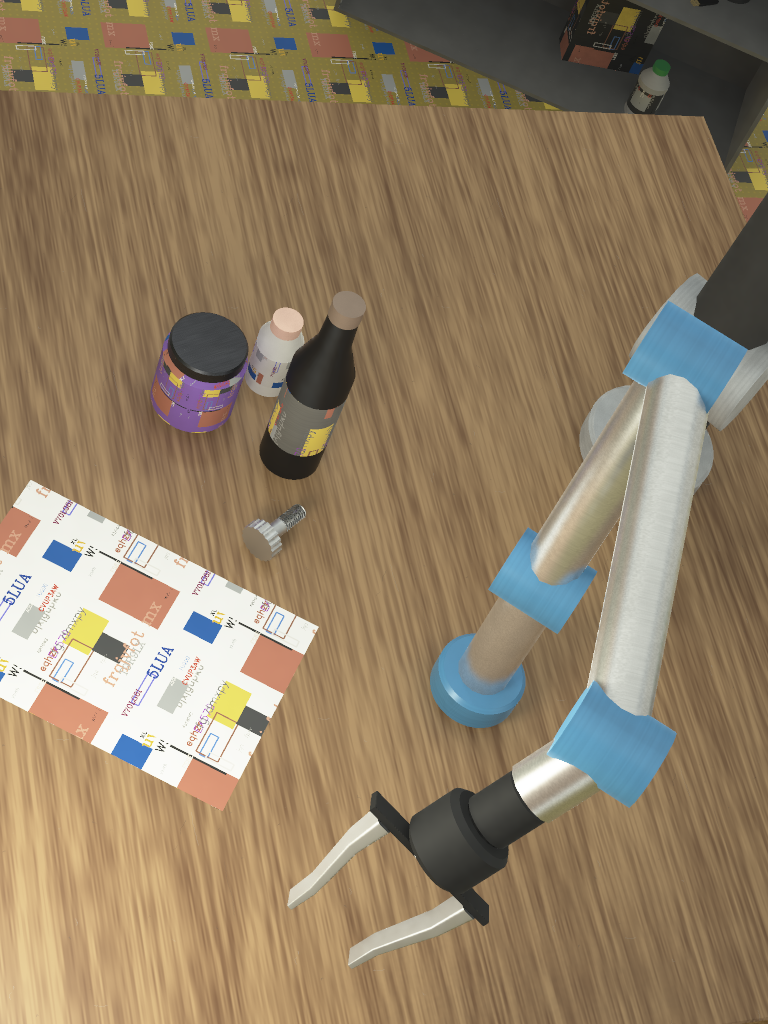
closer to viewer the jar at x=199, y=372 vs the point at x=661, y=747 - The point at x=661, y=747.
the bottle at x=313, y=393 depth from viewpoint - 170 cm.
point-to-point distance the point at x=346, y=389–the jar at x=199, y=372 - 14 cm.
